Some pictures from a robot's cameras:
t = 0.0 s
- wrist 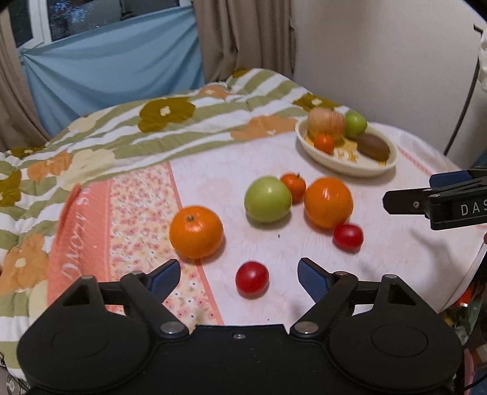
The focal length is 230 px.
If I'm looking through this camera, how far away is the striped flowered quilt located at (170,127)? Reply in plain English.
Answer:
I'd say 82.1 cm.
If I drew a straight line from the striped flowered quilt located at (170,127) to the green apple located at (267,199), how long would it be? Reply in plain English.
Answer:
About 72.0 cm apart.
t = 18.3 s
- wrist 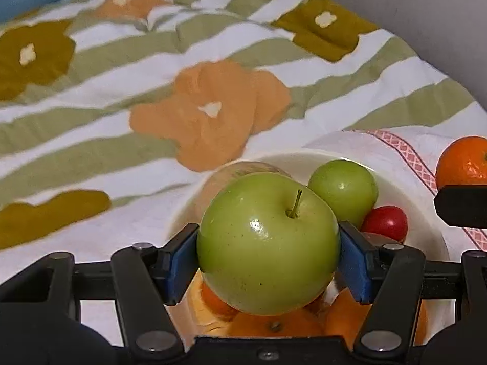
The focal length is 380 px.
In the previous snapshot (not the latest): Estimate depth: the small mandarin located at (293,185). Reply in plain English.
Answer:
Looks like 27.8 cm.
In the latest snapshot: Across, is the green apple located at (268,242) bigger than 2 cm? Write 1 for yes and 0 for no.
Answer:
1
